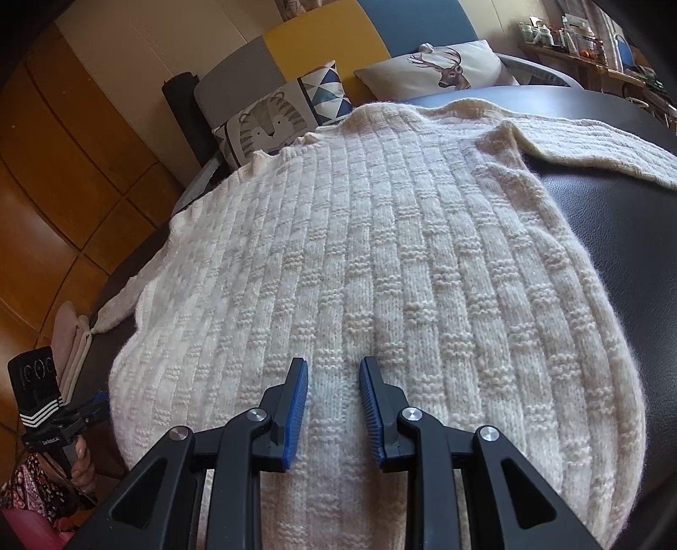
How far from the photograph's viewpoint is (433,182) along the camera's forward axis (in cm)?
17.4

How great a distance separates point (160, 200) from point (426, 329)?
1.49 m

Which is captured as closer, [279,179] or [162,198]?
[279,179]

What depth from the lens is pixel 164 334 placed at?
0.684 feet

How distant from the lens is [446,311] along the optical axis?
0.12 meters

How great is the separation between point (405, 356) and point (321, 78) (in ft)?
2.87

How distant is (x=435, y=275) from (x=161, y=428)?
20.7 cm

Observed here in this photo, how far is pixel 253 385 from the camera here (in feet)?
0.46

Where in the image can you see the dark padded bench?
(614,220)

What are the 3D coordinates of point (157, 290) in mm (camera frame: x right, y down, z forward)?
(-229, -4, 279)

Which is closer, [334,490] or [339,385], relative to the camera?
[334,490]

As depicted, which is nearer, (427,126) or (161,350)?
(161,350)

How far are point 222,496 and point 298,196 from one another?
246 mm

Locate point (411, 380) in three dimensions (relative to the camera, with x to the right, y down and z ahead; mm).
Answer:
(33, 37, 104)

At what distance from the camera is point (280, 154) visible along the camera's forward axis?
1.120ft

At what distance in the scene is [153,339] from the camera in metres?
0.21

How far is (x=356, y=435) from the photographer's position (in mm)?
101

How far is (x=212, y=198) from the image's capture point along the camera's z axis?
0.38m
